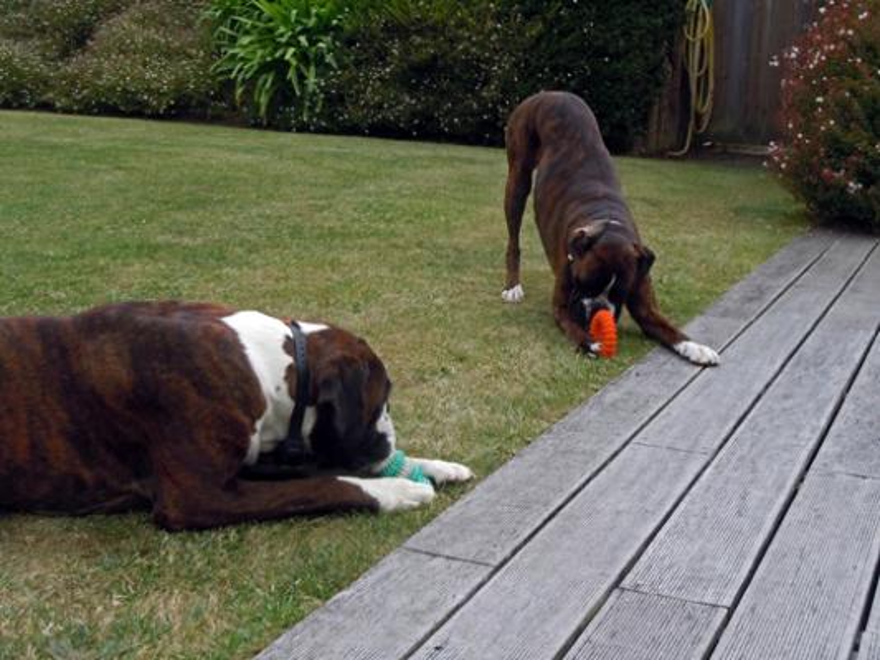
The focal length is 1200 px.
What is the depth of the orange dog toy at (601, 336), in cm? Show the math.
Edge pixels: (600, 308), (605, 357)
Actual span ~ 20.8 cm
Span in pixels = sqrt((605 - 600)**2 + (357 - 308)**2) = 49 px
Distance from the camera = focal length * actual span / span in pixels = 1200 * 20.8 / 49 = 509.4 cm
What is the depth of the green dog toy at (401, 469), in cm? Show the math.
Edge pixels: (377, 472), (431, 481)
Actual span ~ 15.8 cm
Span in pixels = sqrt((431 - 377)**2 + (481 - 472)**2) = 55 px
Distance from the camera = focal length * actual span / span in pixels = 1200 * 15.8 / 55 = 344.7 cm
